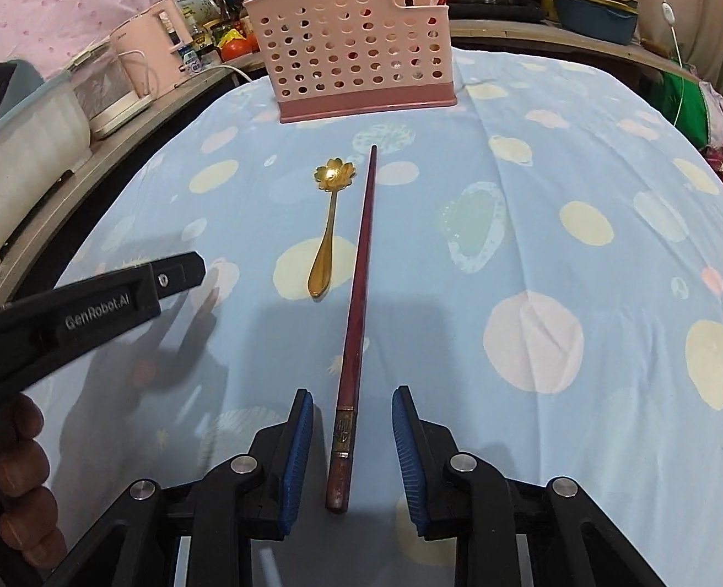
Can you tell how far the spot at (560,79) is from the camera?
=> 327mm.
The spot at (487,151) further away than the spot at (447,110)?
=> No.
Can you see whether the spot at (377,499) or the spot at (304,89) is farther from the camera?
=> The spot at (304,89).
